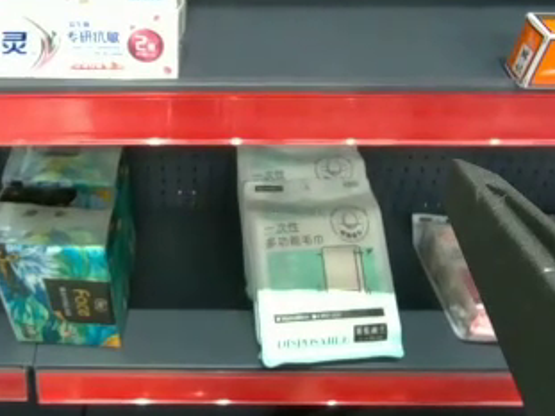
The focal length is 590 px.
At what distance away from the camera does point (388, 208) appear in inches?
36.63

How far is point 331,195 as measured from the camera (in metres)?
0.79

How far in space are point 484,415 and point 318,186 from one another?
61.5cm

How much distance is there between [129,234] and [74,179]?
142mm

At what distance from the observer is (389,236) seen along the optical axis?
2.957 feet

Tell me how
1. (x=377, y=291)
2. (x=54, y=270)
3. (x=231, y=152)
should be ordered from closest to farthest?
(x=54, y=270) → (x=377, y=291) → (x=231, y=152)

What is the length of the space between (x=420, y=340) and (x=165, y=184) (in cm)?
40.5

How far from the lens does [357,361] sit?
733mm

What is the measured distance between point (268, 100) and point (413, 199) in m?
0.53

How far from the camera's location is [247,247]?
0.75m

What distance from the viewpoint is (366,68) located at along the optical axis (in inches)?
18.71

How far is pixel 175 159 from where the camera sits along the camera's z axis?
2.731 feet

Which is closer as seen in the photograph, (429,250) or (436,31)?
(436,31)

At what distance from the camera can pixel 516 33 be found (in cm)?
54.7

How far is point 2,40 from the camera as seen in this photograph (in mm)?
409

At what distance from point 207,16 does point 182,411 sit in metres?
0.74

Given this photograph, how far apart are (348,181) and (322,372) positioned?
0.25 metres

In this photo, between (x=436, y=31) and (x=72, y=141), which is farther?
(x=436, y=31)

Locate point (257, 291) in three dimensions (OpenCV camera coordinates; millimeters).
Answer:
(-27, 103, 721)

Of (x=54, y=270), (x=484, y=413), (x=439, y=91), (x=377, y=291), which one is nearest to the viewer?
(x=439, y=91)

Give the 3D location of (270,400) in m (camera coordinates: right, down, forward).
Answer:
(-0.012, 0.237, 0.726)

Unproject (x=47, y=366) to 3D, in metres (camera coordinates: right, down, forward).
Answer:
(-0.280, 0.195, 0.675)

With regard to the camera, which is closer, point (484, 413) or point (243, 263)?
point (243, 263)
